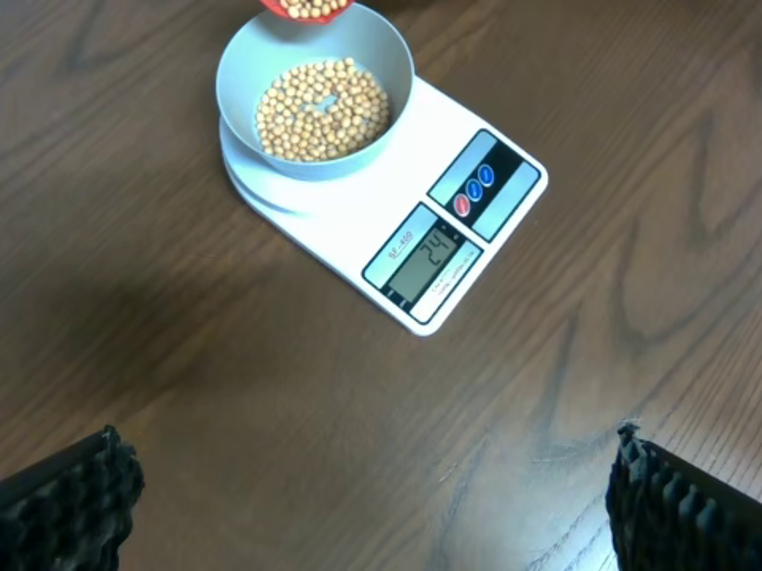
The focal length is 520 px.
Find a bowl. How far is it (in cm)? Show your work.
Location: (275, 45)
Opposite edges: (218, 102), (411, 85)
Apparent size = sqrt((411 - 218)^2 + (102 - 85)^2) = 194 px
Actual size ≈ 11.7 cm
Depth = focal length * actual size / apparent size = 520 * 11.7 / 194 = 31.4 cm
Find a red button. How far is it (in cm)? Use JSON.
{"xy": [462, 206], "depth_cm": 35.3}
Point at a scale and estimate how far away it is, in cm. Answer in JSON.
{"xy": [407, 224], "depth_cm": 34.7}
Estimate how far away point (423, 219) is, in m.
0.35
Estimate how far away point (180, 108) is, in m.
0.40
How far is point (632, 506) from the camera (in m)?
0.09
